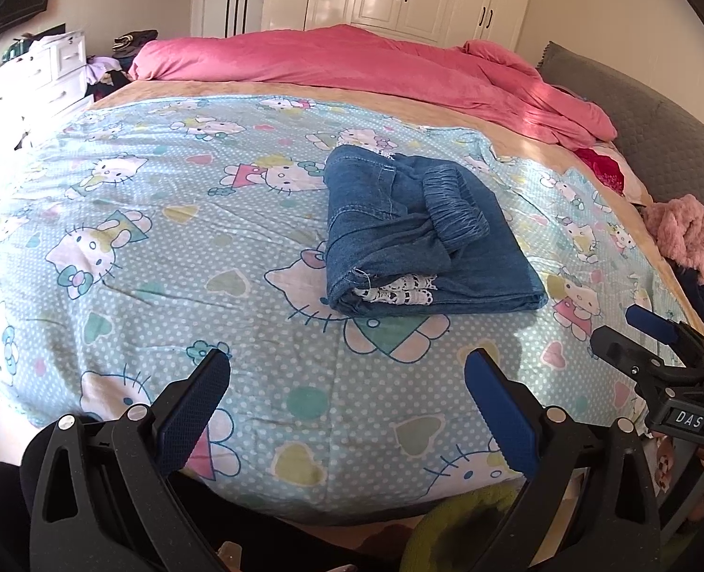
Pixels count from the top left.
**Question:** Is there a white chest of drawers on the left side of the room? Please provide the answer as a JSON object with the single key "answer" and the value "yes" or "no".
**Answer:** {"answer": "yes"}

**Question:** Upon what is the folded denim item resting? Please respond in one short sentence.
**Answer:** The folded denim item is resting on a light-blue sheet with a cartoon-cat print.

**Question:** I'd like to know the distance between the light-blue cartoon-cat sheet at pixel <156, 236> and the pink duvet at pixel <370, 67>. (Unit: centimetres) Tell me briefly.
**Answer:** It's about 68.1 cm.

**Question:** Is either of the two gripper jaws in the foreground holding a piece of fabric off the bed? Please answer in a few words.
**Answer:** No, neither is.

